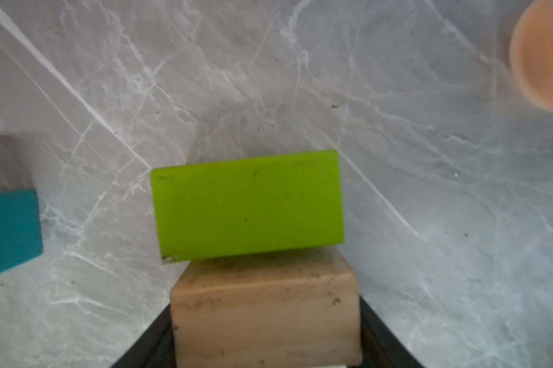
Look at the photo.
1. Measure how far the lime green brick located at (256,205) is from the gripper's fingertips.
2 in
